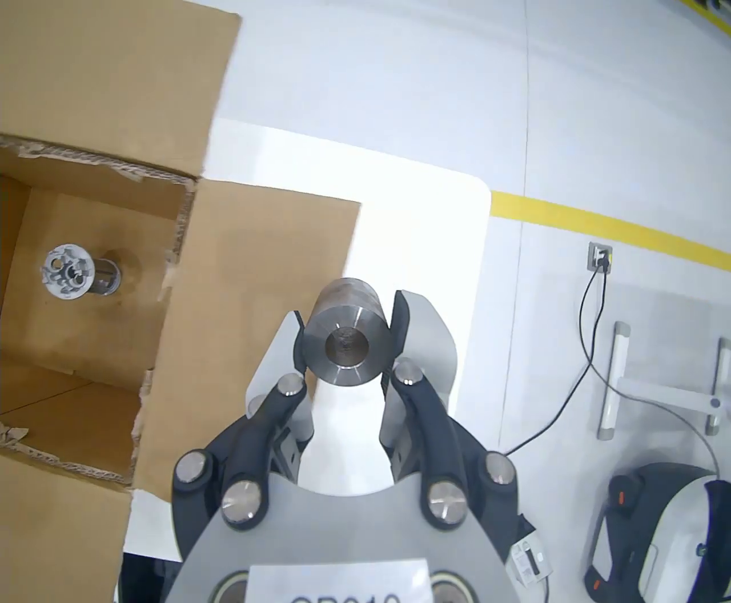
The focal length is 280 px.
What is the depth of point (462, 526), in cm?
5.5
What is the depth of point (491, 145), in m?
1.07
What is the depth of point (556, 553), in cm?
100.3
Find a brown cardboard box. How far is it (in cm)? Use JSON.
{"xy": [110, 91], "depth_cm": 18.3}
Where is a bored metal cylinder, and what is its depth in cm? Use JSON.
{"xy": [349, 342], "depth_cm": 11.3}
